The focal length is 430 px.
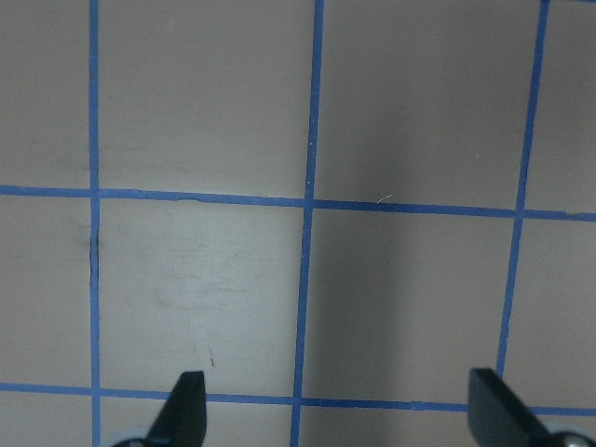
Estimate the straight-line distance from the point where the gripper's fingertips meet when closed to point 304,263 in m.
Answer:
0.337

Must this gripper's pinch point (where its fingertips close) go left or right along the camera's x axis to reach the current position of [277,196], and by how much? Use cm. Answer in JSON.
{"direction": "left", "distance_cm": 4.0}

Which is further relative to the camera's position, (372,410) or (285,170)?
(372,410)

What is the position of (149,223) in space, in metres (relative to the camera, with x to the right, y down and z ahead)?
(-0.174, 0.000, 0.490)

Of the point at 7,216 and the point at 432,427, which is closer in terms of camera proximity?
the point at 7,216

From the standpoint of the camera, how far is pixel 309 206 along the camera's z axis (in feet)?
1.604

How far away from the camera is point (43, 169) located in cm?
48.1

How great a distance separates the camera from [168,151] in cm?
48.0

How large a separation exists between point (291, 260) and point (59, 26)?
359mm

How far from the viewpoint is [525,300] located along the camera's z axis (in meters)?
0.505

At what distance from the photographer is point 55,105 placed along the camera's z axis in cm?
47.3

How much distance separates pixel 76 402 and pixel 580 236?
0.626 m

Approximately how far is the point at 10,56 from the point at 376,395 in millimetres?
565

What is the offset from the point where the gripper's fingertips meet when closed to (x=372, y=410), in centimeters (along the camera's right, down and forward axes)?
(7.2, 16.8, 35.9)

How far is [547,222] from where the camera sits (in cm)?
49.3

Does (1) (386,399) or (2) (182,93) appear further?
(1) (386,399)

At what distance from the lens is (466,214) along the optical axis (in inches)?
19.36

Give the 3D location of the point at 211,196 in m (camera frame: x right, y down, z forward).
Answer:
(-0.102, -0.030, 0.486)

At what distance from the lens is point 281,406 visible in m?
0.518

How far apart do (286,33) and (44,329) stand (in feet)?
1.436

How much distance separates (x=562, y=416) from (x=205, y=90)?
0.573 meters

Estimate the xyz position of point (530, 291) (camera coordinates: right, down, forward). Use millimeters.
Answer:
(267, 80, 503)

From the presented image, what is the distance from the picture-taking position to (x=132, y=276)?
0.497 meters

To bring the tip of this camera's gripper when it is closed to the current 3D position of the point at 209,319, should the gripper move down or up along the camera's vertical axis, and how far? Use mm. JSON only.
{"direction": "down", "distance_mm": 55}

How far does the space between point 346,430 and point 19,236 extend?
44.7 centimetres
